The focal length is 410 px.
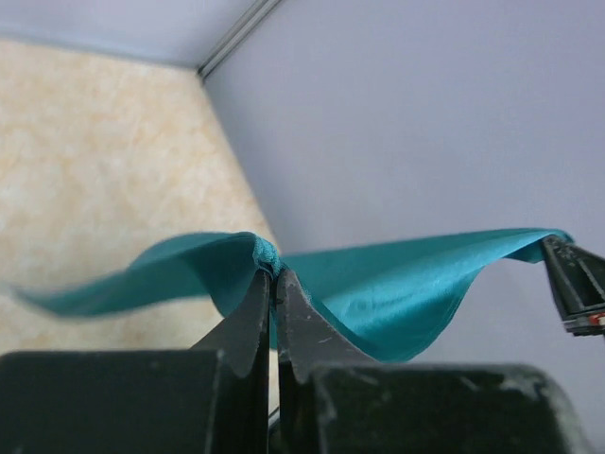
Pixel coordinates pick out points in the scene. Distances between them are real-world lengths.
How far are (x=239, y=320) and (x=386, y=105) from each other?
75.1 centimetres

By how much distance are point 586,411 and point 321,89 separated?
0.747m

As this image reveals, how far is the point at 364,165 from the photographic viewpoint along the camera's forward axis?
0.825 m

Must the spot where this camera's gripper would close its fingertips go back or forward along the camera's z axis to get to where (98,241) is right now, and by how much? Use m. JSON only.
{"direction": "forward", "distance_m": 0.425}

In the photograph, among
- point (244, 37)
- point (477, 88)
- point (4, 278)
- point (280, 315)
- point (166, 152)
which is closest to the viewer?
point (280, 315)

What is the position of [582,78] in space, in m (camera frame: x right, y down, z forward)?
(0.417, -0.222, 0.632)

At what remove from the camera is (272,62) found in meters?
0.888

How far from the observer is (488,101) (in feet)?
2.291

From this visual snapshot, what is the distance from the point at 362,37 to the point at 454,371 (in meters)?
0.841

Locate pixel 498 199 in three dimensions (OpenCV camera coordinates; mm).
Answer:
(333, -48, 716)

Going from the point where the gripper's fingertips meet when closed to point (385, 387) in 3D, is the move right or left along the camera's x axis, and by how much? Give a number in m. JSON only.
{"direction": "right", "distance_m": 0.016}

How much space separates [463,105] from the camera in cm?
71.8

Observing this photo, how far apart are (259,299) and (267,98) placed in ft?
2.814

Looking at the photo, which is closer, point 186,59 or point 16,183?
point 16,183

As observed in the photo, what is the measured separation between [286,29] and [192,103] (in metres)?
0.253

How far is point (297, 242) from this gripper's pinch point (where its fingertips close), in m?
0.777

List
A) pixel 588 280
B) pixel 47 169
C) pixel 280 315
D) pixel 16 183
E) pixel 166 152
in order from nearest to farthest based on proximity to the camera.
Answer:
pixel 280 315
pixel 588 280
pixel 16 183
pixel 47 169
pixel 166 152

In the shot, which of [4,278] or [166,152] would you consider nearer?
[4,278]

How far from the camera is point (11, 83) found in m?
0.569

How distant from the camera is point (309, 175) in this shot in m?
0.891

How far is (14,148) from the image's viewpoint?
1.752ft

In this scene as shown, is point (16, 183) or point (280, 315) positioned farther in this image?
point (16, 183)

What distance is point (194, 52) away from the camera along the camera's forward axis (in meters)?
0.899

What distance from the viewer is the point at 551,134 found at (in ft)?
2.175

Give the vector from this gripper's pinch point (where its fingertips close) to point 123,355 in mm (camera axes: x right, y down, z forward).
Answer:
(-5, -9, -116)

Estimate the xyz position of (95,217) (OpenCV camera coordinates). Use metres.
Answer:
(-0.307, -0.015, 0.584)

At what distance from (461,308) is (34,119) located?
0.786m
